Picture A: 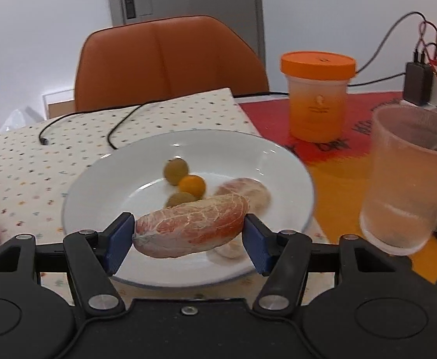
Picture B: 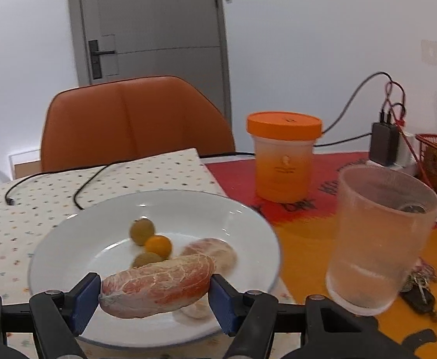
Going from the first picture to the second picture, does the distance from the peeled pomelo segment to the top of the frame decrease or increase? increase
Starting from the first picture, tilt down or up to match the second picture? up
